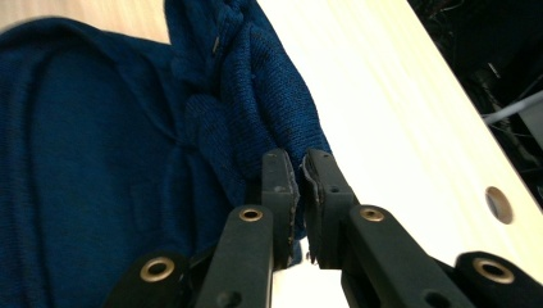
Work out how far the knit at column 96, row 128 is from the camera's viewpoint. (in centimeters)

20.1 cm

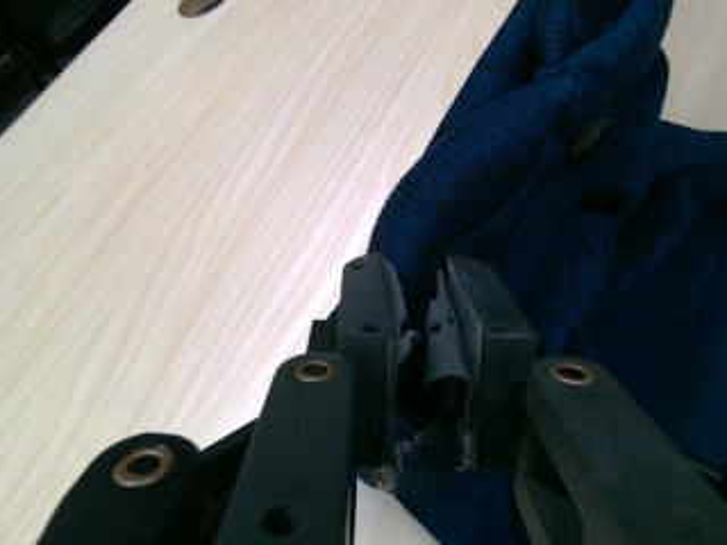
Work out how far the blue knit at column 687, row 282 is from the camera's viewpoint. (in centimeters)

20.1 cm

